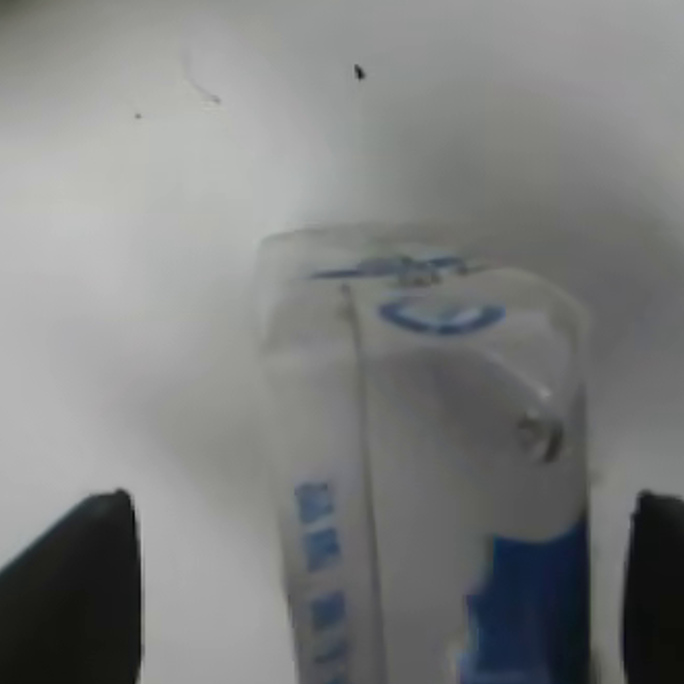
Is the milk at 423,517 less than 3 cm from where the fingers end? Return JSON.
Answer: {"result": true}
